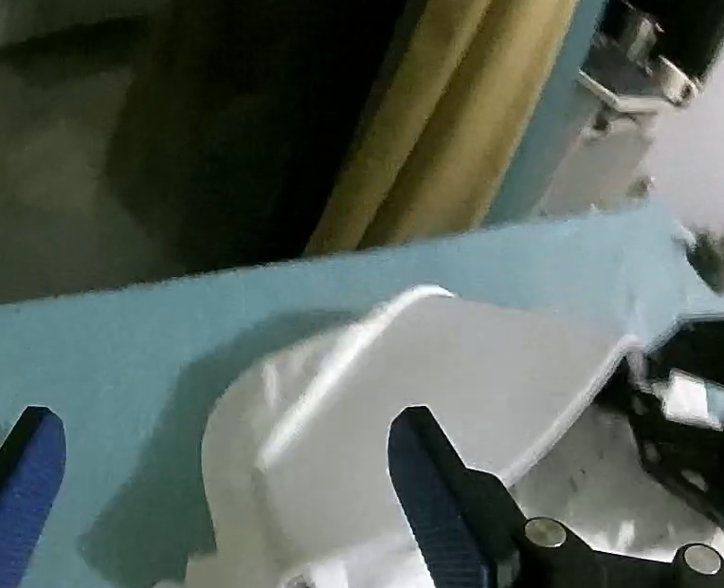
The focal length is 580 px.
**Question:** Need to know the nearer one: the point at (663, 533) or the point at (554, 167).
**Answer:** The point at (663, 533)

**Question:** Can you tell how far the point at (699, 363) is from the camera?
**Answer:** Approx. 308 millimetres

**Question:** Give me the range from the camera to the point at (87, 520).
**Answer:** Approx. 187 millimetres

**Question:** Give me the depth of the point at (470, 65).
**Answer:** Approx. 779 millimetres

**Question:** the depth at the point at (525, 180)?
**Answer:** Approx. 1103 millimetres

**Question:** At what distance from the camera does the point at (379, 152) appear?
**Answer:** Approx. 904 millimetres

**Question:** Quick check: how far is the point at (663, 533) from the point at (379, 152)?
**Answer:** Approx. 726 millimetres

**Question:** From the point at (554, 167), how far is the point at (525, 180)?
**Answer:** Approx. 114 millimetres

